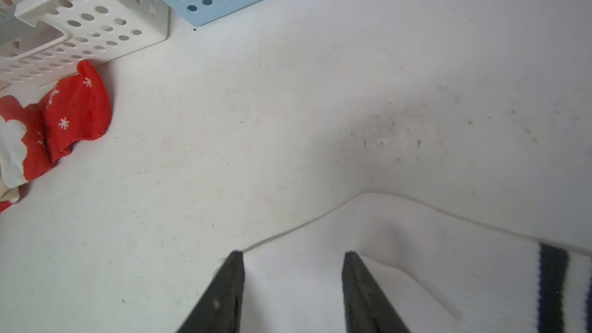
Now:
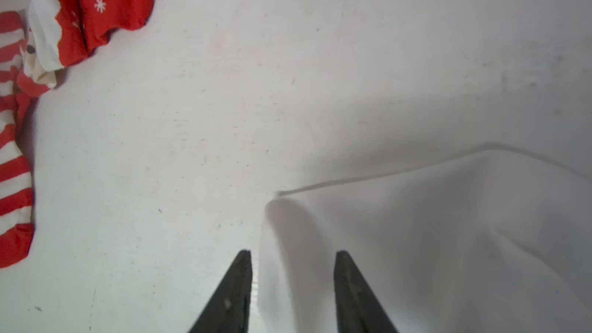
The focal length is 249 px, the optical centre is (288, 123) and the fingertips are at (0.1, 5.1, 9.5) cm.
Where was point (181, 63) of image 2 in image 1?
[137, 162]
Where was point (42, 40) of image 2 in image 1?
[7, 161]
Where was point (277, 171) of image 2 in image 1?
[222, 241]
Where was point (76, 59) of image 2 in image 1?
[40, 172]
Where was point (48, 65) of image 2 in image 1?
[12, 182]
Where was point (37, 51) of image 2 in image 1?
[2, 172]
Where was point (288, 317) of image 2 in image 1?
out of view
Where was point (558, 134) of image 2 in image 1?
[401, 175]
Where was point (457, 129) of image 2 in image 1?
[342, 182]
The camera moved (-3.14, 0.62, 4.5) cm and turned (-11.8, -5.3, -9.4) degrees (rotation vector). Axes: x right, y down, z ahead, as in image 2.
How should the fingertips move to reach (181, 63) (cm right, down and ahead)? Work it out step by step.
Same point in image 1: (137, 162)
Lens distortion: small, but non-square pixels can throw off triangulation
Depth by eye ≈ 18.0 cm
Right of the camera ≈ -7.7 cm
Down from the camera ≈ -4.0 cm
Offset = (right, down, depth) - fingertips = (-7.7, -4.0, 18.0) - (0.1, 5.1, 9.5) = (-7.8, -9.1, 8.5) cm
Between the fingers? no
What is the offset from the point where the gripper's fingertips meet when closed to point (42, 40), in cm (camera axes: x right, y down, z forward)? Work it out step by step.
Same point in image 1: (7, 161)
Lens distortion: small, but non-square pixels can throw off triangulation
Depth by eye ≈ 20.6 cm
Right of the camera ≈ -20.4 cm
Down from the camera ≈ -6.4 cm
Offset = (right, down, depth) - fingertips = (-20.4, -6.4, 20.6) - (0.1, 5.1, 9.5) = (-20.5, -11.5, 11.1) cm
Between the fingers? no
